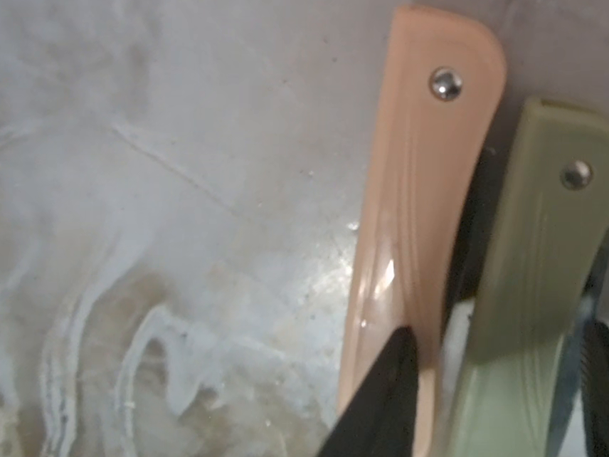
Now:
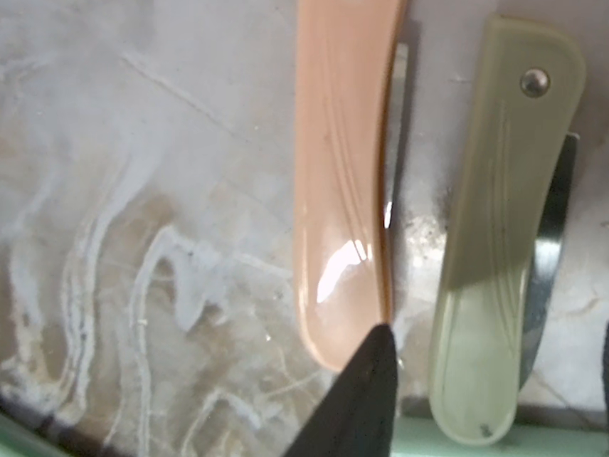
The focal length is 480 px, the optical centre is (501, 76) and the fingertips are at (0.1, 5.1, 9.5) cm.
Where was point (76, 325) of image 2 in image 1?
[56, 407]
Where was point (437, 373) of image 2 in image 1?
out of view
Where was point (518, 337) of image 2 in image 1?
[543, 436]
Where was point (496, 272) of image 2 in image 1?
[522, 368]
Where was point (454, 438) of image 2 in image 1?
out of view
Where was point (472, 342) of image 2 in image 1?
[493, 441]
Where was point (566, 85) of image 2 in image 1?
out of view
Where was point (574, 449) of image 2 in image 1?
out of view
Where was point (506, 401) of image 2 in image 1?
out of view
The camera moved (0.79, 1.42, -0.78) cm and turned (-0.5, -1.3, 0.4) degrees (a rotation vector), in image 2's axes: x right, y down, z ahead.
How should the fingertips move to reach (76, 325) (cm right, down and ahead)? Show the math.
Same point in image 1: (56, 407)
Lens distortion: small
Without the rotation = (56, 407) rotated by (0.5, 1.3, -0.4) degrees = (81, 397)
Parallax in y = 397 − 325 = 72 px
Pixels from centre = 397 − 76 = 321 px
Depth = (focal length × move down − pixels from centre × move ahead) ÷ parallax = (480 × 1.42 − 321 × (-0.78)) ÷ 72 = (681.6 − (-250.38)) ÷ 72 = 931.98 ÷ 72 = 12.9 cm
Right of the camera ≈ -11.4 cm
Down from the camera ≈ 6.2 cm
From the fingertips = (right, down, depth) − fingertips = (-11.4, 6.2, 12.9) − (0.1, 5.1, 9.5) = (-11.5, 1.1, 3.4) cm
Between the fingers? no
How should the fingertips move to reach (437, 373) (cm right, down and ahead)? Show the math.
Same point in image 1: out of view, so can't triangulate
Depth ≈ 11.4 cm
Right of the camera ≈ -1.5 cm
Down from the camera ≈ 6.6 cm
From the fingertips = (right, down, depth) − fingertips = (-1.5, 6.6, 11.4) − (0.1, 5.1, 9.5) = (-1.6, 1.5, 1.9) cm
Between the fingers? no
